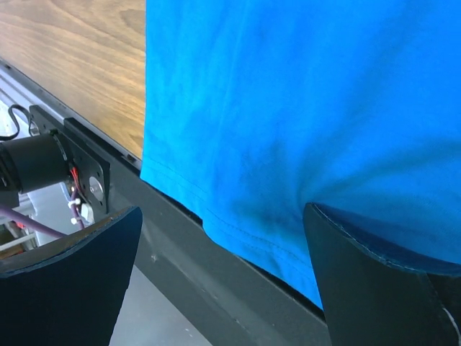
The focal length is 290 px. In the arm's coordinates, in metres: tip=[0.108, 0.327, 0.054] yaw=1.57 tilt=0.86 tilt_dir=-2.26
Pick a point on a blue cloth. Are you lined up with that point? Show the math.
Blue cloth: at (285, 104)
Spot straight below the gripper: (247, 198)
Error right in the image ≈ 0.022 m
Error up in the image ≈ 0.055 m
Image right, in the arm's axes = (cos(yaw), sin(yaw)) = (cos(1.57), sin(1.57)) = (0.001, 1.000)
Image up, in the arm's axes = (-sin(yaw), cos(yaw)) = (-1.000, 0.001)
Move = error right × image right + error up × image up = 0.022 × (0.001, 1.000) + 0.055 × (-1.000, 0.001) = (-0.055, 0.022) m
New position = tip + move = (0.108, 0.327) + (-0.055, 0.022) = (0.053, 0.349) m
Distance to move = √((-0.055)² + 0.022²) = 0.059 m
Lined up (within 0.02 m)? 0.059 ≥ 0.02, so no
